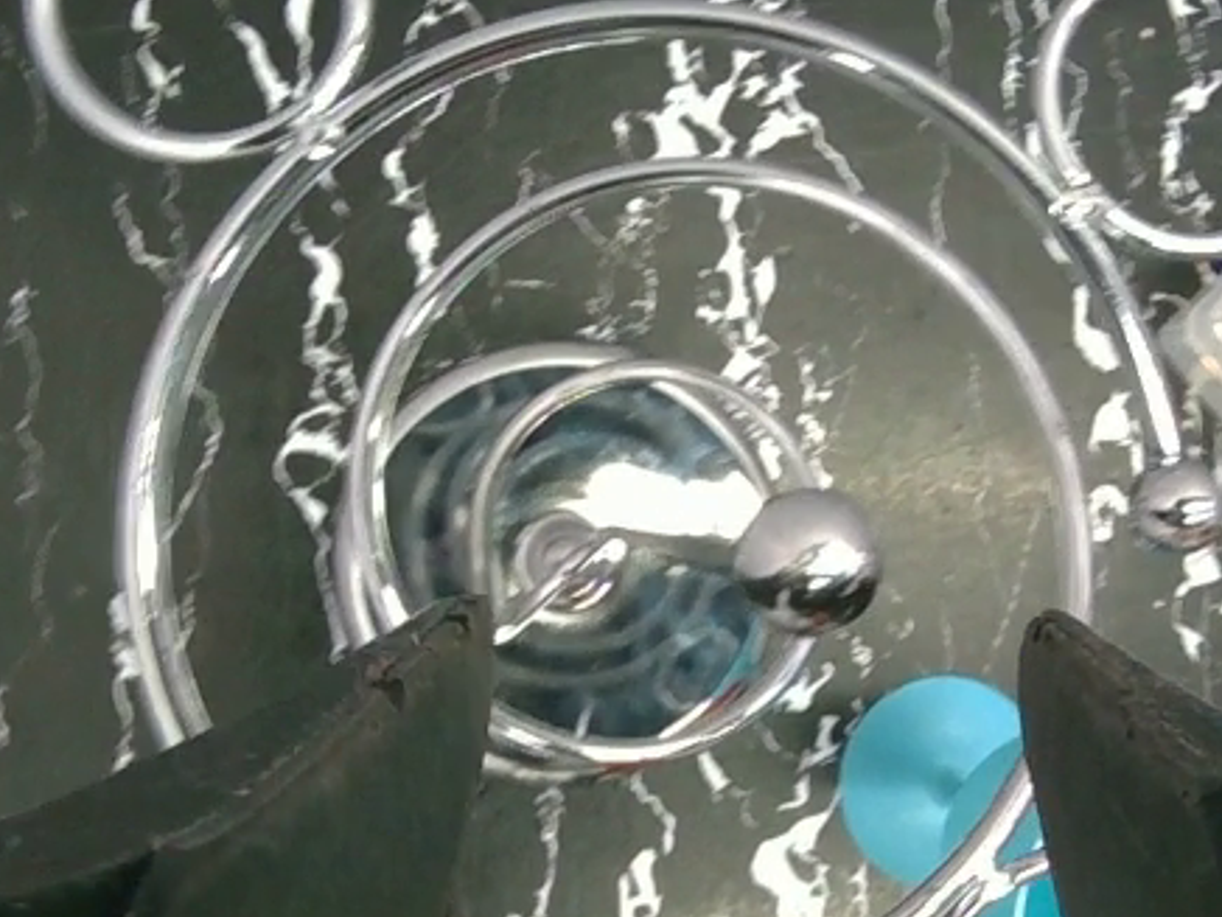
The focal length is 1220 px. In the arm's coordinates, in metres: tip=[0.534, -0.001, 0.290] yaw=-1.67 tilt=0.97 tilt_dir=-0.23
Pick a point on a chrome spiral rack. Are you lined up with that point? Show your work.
Chrome spiral rack: pixel (671, 618)
Going straight down, the gripper lands at: (604, 602)
Error right in the picture ≈ 0.023 m
Error up in the picture ≈ -0.006 m
Picture right, in the arm's axes = (cos(yaw), sin(yaw)) = (cos(-1.67), sin(-1.67)) = (-0.099, -0.995)
Picture up, in the arm's axes = (-sin(yaw), cos(yaw)) = (0.995, -0.099)
Move = error right × picture right + error up × picture up = 0.023 × (-0.099, -0.995) + (-0.006) × (0.995, -0.099) = (-0.008, -0.022) m
Target = tip + move = (0.534, -0.001) + (-0.008, -0.022) = (0.526, -0.023) m
Distance to move = √((-0.008)² + (-0.022)²) = 0.023 m
Lined up (within 0.02 m)? 0.023 ≥ 0.02, so no
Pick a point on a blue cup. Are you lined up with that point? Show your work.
Blue cup: pixel (934, 741)
Going straight down, the gripper lands at: (604, 602)
Error right in the picture ≈ 0.115 m
Error up in the picture ≈ -0.049 m
Picture right, in the arm's axes = (cos(yaw), sin(yaw)) = (cos(-1.67), sin(-1.67)) = (-0.099, -0.995)
Picture up, in the arm's axes = (-sin(yaw), cos(yaw)) = (0.995, -0.099)
Move = error right × picture right + error up × picture up = 0.115 × (-0.099, -0.995) + (-0.049) × (0.995, -0.099) = (-0.060, -0.110) m
Target = tip + move = (0.534, -0.001) + (-0.060, -0.110) = (0.474, -0.111) m
Distance to move = √((-0.060)² + (-0.110)²) = 0.125 m
Lined up (within 0.02 m)? 0.125 ≥ 0.02, so no
